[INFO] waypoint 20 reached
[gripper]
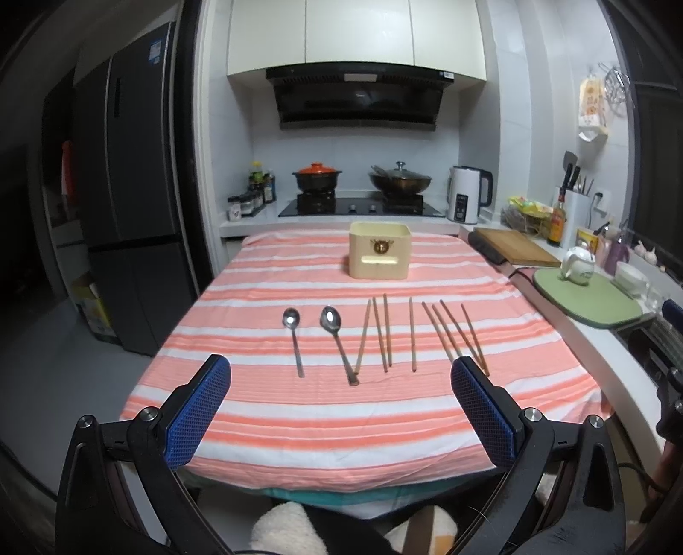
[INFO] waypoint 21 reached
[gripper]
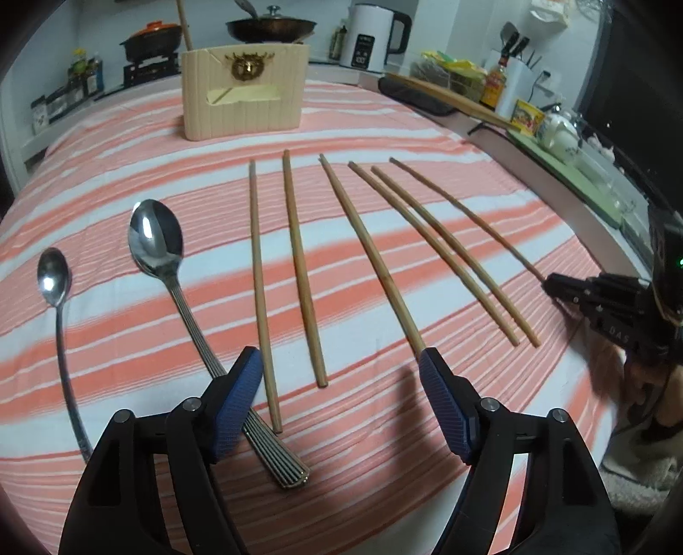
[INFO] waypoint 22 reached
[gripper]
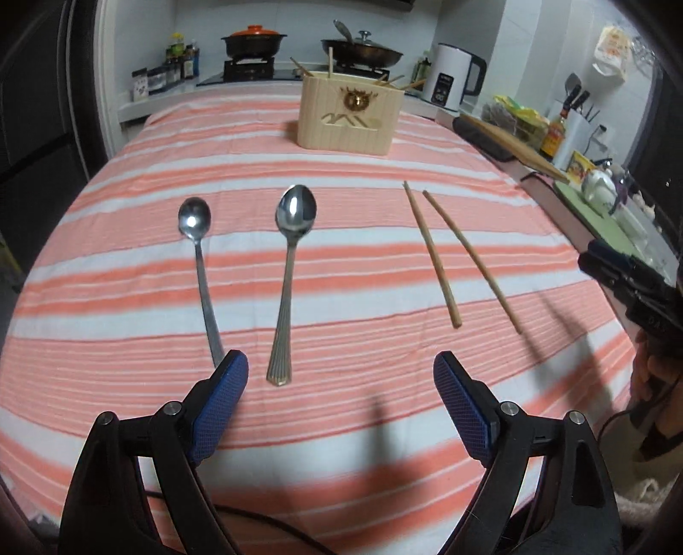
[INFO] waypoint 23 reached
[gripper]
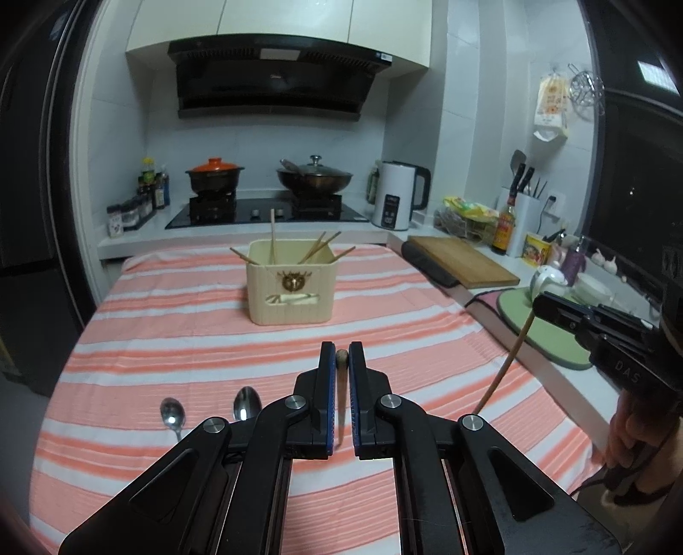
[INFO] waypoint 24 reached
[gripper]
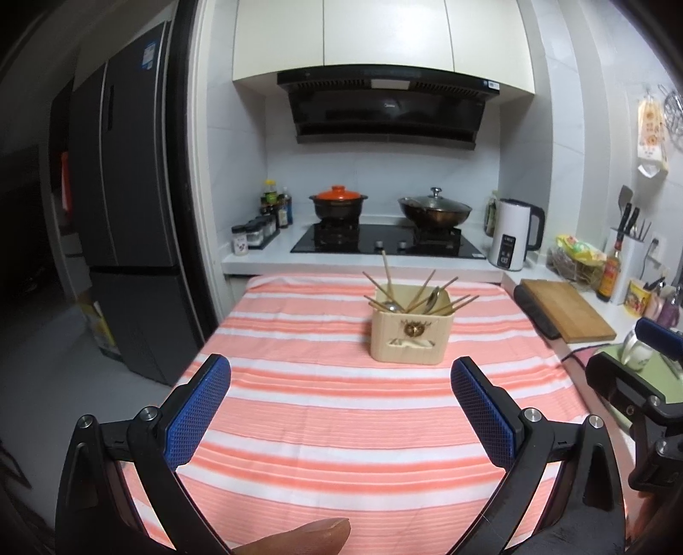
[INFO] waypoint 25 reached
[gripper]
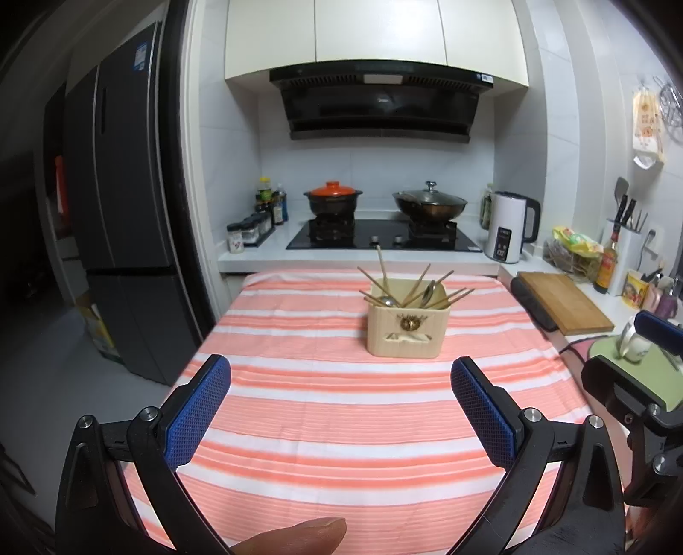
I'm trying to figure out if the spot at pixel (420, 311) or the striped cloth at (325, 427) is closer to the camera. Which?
The striped cloth at (325, 427)

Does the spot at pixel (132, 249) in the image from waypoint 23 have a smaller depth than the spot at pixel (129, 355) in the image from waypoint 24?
Yes

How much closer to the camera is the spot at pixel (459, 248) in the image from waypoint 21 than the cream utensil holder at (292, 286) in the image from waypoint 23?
9.8 inches

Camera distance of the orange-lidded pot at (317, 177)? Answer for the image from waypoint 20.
46.4 inches

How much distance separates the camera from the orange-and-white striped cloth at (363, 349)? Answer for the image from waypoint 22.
7.3 inches

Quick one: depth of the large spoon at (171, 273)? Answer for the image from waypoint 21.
5.6 inches

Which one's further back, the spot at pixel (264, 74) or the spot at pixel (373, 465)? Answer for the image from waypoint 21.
The spot at pixel (264, 74)

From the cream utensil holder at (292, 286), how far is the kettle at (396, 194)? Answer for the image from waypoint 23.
23.2 inches

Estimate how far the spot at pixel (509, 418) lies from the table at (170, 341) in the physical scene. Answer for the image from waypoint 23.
23.2 inches

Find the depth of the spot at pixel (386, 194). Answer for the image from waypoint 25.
51.8 inches

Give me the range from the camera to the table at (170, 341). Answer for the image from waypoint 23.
15.6 inches

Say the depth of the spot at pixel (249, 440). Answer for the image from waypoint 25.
14.1 inches

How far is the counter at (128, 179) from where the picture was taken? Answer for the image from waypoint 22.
11.2 inches

